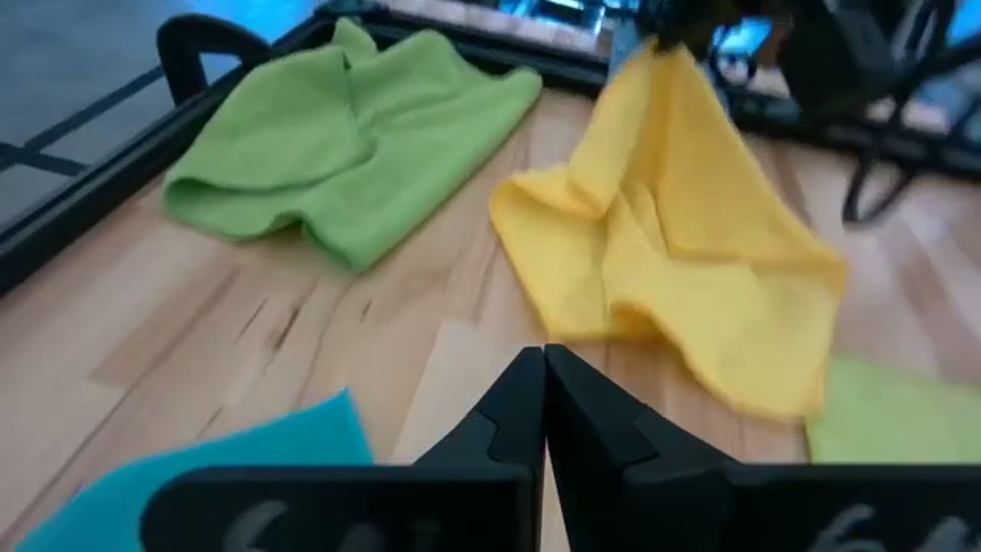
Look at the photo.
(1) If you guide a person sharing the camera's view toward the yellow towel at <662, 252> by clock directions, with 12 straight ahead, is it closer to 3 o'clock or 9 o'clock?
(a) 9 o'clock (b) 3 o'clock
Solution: b
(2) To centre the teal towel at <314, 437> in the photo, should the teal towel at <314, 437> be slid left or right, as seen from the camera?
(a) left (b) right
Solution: b
